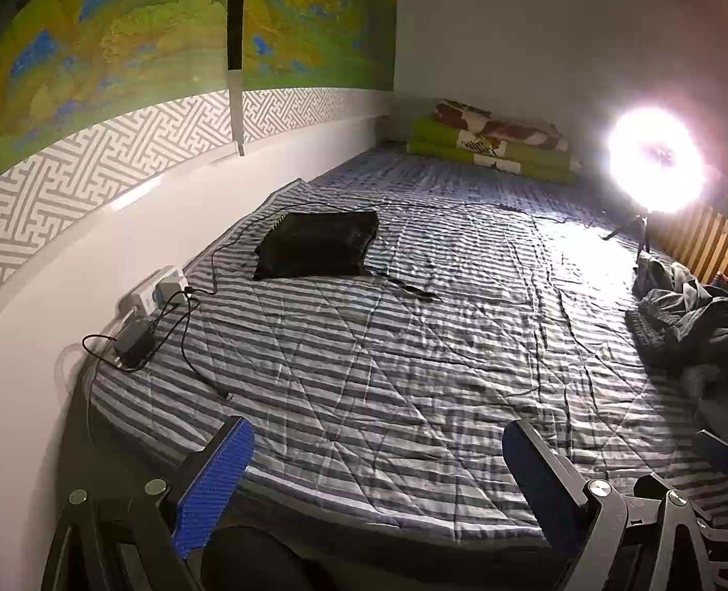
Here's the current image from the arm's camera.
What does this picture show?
A robot's grippers face a bed with a striped cover, with a black pouch, cables, folded bedding and a pile of dark clothing on it, beside a bright ring light.

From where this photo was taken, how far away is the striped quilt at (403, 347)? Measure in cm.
44.7 centimeters.

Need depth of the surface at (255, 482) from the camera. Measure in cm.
27.6 centimeters.

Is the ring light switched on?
Yes, the ring light is glowing brightly.

